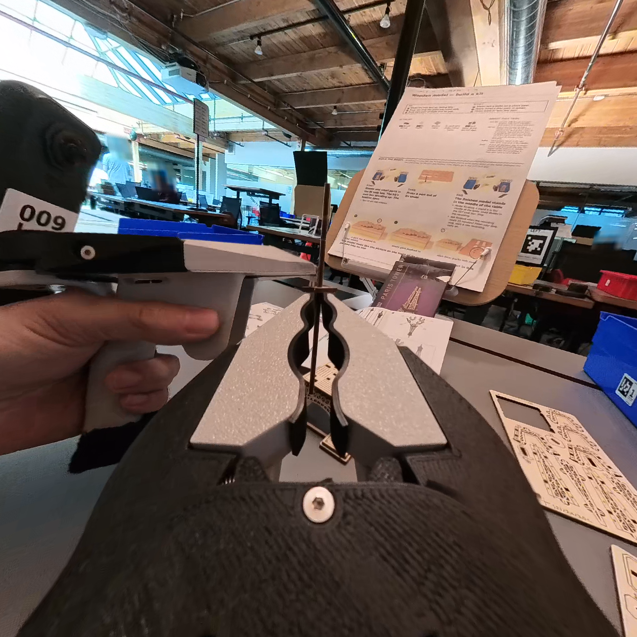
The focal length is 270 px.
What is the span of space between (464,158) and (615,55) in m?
5.616

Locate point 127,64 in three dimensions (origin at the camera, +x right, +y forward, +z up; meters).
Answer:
(-3.342, 4.686, 4.453)

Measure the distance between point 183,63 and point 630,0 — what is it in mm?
5485

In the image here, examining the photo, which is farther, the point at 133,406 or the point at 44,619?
the point at 133,406

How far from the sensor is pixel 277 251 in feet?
0.469

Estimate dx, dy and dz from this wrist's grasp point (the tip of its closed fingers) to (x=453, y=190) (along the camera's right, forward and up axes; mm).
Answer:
(245, 332, 217)

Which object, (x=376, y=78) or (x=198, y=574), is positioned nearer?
(x=198, y=574)

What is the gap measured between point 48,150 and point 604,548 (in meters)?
0.411

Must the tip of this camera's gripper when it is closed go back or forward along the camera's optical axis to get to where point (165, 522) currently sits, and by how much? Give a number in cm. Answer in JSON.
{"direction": "back", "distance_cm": 10.5}

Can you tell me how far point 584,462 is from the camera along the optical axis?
0.245m

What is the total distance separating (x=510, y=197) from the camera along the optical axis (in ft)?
1.454

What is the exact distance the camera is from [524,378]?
0.398 meters

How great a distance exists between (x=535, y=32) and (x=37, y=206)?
154.25 inches

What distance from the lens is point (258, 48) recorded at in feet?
13.840

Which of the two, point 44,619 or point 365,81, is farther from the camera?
point 365,81

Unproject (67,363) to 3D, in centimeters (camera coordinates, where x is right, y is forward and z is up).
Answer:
(-11.2, 12.0, -2.0)

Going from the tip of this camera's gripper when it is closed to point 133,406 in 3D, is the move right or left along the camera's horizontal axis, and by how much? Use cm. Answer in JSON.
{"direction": "left", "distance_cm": 9.8}

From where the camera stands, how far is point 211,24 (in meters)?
3.889

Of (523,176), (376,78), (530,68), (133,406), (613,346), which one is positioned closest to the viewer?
(133,406)

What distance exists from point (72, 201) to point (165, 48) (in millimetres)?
6329

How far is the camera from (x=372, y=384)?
7.9 centimetres

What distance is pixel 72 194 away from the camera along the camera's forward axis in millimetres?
160

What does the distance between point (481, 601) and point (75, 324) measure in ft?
0.497

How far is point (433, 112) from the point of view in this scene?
0.559 metres

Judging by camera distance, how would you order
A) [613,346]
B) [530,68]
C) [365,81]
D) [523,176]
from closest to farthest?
[613,346]
[523,176]
[530,68]
[365,81]

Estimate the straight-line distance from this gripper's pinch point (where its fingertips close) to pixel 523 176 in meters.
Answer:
0.498

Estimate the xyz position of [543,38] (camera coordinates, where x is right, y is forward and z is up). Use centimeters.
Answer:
(252.4, 300.1, 314.7)
